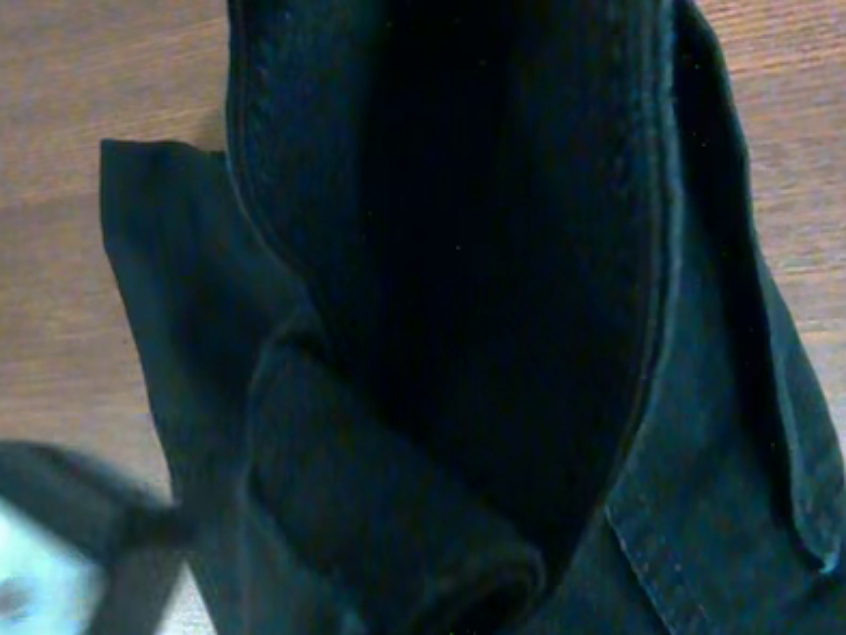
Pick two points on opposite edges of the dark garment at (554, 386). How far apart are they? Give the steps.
True size ≈ 26.9 cm
Endpoints: (149, 386), (816, 386)
Size in pixels = 816 - 149 = 667 px
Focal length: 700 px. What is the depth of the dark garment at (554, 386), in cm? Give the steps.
Depth = focal length * true size / size in pixels = 700 * 26.9 / 667 = 28.2 cm
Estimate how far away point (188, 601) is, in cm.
33.4
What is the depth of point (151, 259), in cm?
30.6
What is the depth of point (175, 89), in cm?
30.6
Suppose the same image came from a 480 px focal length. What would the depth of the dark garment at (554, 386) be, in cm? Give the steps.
Depth = focal length * true size / size in pixels = 480 * 26.9 / 667 = 19.4 cm
